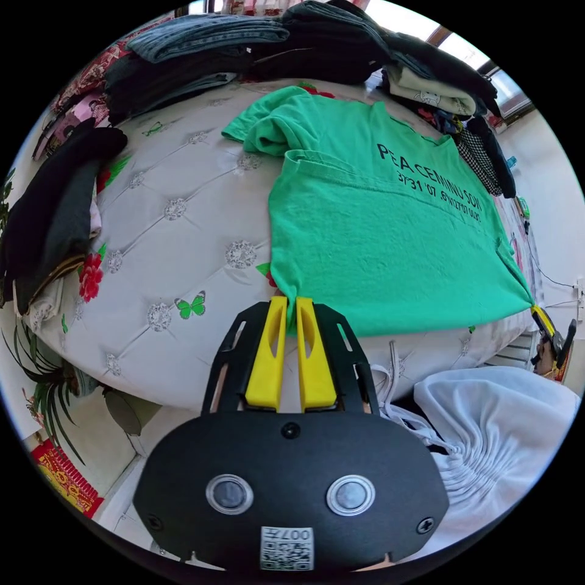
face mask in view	No.
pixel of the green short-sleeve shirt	x=378, y=237
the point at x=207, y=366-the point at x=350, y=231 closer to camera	The point at x=207, y=366.
